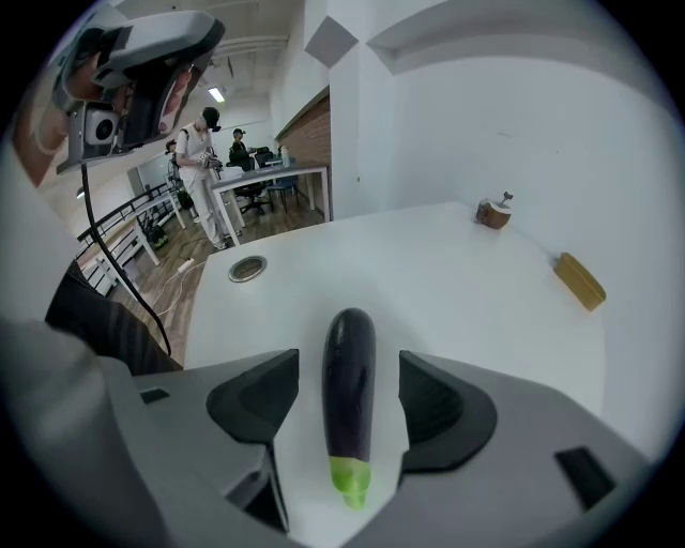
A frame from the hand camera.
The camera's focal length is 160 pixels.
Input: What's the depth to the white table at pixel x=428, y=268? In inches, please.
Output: Somewhere near 10.1 inches.
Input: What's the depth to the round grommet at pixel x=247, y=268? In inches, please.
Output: Somewhere near 10.2 inches.
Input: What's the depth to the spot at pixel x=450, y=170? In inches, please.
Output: Somewhere near 21.3 inches.
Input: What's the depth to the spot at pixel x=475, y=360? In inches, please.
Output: Somewhere near 5.5 inches.
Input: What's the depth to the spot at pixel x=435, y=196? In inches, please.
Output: Somewhere near 25.9 inches.
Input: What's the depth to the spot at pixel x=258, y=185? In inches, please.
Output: Somewhere near 102.7 inches.
